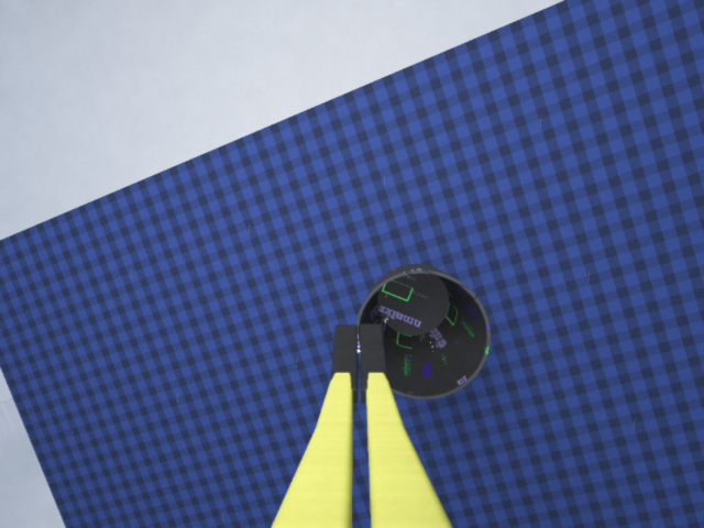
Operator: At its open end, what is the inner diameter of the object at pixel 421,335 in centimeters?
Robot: 8.5
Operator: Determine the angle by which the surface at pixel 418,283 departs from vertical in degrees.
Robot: 90
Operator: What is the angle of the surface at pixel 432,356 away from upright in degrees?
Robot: 4
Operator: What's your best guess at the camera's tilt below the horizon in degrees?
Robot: 81
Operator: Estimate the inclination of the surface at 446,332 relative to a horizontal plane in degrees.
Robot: 84
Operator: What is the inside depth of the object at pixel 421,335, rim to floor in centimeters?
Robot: 11.2
